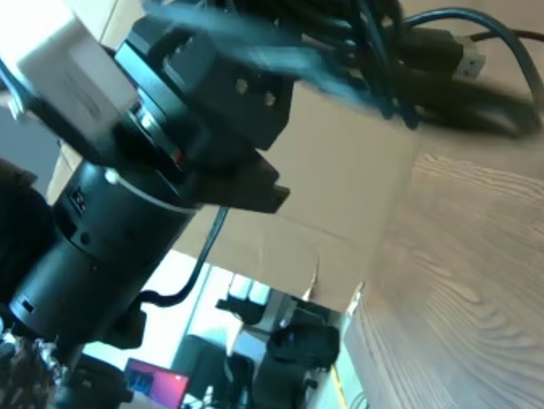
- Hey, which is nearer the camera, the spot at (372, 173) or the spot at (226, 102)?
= spot at (226, 102)
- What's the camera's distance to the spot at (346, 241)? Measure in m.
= 1.097
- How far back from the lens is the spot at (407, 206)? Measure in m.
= 0.976
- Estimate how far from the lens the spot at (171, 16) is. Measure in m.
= 0.218
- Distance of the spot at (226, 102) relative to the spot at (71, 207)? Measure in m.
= 0.087
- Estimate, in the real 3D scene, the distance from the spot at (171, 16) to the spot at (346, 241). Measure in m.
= 0.914
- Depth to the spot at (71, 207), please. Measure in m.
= 0.244
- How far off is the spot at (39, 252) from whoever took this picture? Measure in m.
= 0.254
